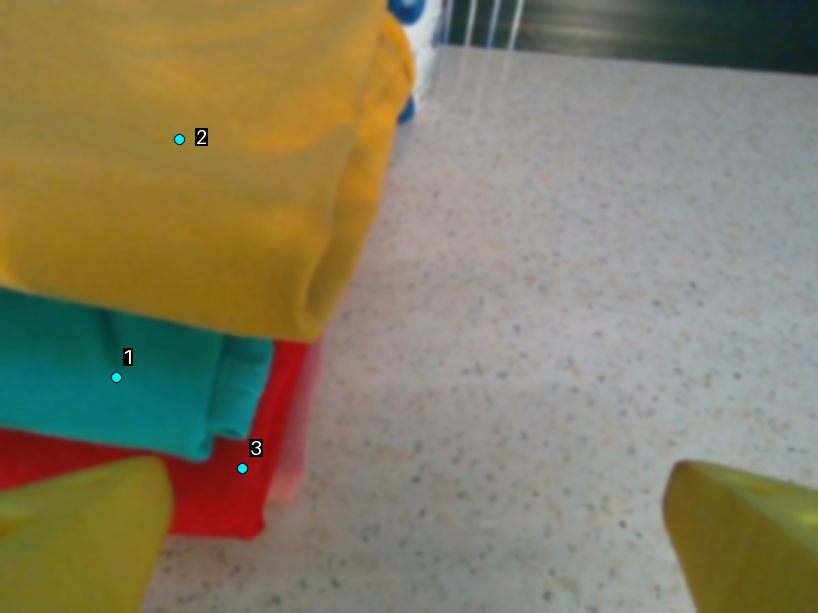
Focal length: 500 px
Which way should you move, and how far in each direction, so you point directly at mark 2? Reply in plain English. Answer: 0.052 metres to the left and 0.056 metres up in the end effector's frame.
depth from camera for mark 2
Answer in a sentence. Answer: It's 0.108 metres away.
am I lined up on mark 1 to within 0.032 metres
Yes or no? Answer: No
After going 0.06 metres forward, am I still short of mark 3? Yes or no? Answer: No
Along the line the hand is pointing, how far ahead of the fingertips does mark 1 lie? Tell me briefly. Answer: Mark 1: 0.026 metres.
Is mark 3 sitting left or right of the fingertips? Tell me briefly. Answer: Left, as far as I can tell.
